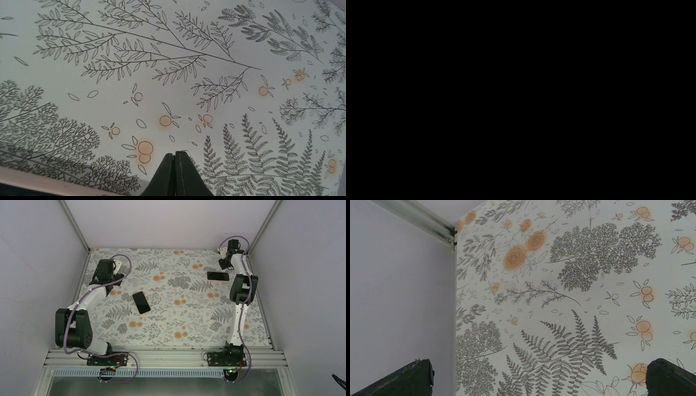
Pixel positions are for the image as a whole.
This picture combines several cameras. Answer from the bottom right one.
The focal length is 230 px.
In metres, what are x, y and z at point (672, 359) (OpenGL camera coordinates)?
(0.133, -0.055, -0.197)

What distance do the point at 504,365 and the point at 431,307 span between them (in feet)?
0.629

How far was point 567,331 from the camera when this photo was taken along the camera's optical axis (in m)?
0.259

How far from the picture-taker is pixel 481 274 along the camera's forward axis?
36.7 centimetres

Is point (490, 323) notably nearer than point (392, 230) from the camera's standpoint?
Yes

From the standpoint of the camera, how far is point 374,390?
0.069 metres

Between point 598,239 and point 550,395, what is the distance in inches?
7.43

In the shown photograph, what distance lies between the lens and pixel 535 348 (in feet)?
0.906

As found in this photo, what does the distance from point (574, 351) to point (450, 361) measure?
242mm

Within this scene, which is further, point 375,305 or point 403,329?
point 403,329

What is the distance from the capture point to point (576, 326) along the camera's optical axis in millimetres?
255

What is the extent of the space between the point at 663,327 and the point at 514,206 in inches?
11.22

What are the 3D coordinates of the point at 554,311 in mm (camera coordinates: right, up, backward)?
(38, -16, -276)

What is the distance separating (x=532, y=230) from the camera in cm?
33.4

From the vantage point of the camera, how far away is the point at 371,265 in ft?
1.128

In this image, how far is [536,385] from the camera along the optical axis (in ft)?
0.861

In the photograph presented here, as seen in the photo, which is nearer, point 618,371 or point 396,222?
point 618,371
